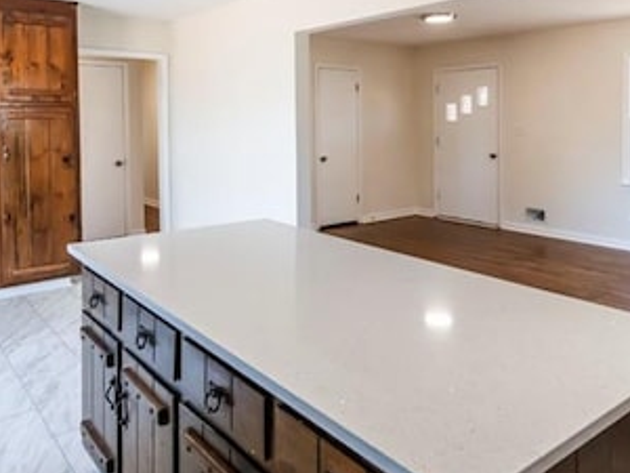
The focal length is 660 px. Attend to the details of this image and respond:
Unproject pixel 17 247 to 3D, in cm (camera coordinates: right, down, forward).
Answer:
(-237, 9, 530)

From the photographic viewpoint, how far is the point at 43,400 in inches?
131

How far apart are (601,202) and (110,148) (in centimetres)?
548

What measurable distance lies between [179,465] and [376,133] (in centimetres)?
728

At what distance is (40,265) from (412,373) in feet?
15.8

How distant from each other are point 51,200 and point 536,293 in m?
4.57

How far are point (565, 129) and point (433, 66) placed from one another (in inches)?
85.0

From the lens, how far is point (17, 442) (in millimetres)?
2886

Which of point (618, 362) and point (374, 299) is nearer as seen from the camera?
point (618, 362)

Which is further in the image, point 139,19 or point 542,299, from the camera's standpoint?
point 139,19

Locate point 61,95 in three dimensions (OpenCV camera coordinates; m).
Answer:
(-2.04, -1.13, 5.40)

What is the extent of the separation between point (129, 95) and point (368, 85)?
9.67 feet

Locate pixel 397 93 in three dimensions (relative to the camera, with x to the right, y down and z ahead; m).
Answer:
(1.12, -1.90, 8.85)

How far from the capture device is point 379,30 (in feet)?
24.1

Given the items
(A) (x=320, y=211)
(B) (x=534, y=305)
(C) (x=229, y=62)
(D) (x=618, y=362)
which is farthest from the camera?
(A) (x=320, y=211)

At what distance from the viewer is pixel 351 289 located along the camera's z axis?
6.22 feet

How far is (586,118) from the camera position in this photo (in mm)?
7083

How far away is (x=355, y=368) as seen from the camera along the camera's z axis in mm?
1284

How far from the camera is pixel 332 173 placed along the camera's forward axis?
323 inches

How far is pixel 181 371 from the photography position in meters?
1.69

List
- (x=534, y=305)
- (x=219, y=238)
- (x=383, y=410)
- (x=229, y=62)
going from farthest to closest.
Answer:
(x=229, y=62) → (x=219, y=238) → (x=534, y=305) → (x=383, y=410)

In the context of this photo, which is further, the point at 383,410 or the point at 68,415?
the point at 68,415

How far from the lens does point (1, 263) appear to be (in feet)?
17.1
